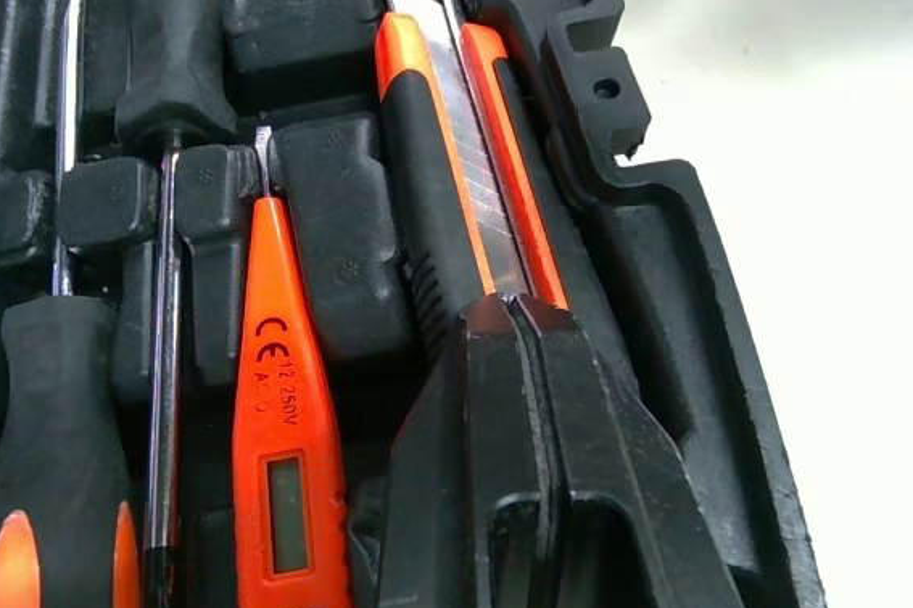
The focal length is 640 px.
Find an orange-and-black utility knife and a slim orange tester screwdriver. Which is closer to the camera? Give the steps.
Orange-and-black utility knife: pixel (454, 139), depth ≈ 12.4 cm
Slim orange tester screwdriver: pixel (276, 427), depth ≈ 10.4 cm
Compare the depths: 10.4 < 12.4
Closer: slim orange tester screwdriver
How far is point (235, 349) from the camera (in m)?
0.11
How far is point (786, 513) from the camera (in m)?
0.09
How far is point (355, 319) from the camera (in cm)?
11.2
